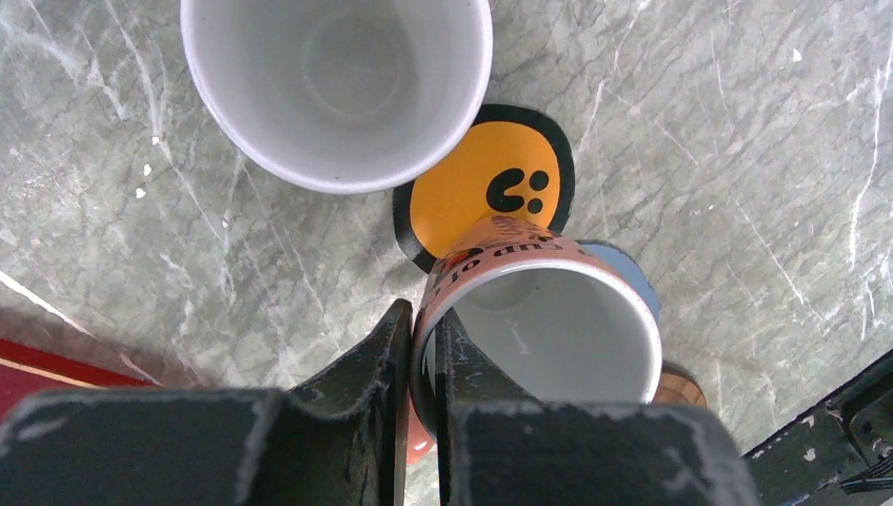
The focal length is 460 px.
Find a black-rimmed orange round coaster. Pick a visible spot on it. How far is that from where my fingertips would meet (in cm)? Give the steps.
Where the fingertips would meet: at (426, 309), depth ≈ 14.9 cm
Black-rimmed orange round coaster: at (503, 174), depth ≈ 21.2 cm
Ahead = object depth − fingertip depth = 21.2 − 14.9 = 6.3 cm
Right of the fingertips ≈ 3.3 cm
Down from the fingertips ≈ -5.5 cm
Total distance = √(ahead² + right² + down²) = √(6.3² + 3.3² + (-5.5)²) = 9.0 cm
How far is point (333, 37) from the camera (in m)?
0.178
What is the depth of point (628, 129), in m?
0.217
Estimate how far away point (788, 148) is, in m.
0.233
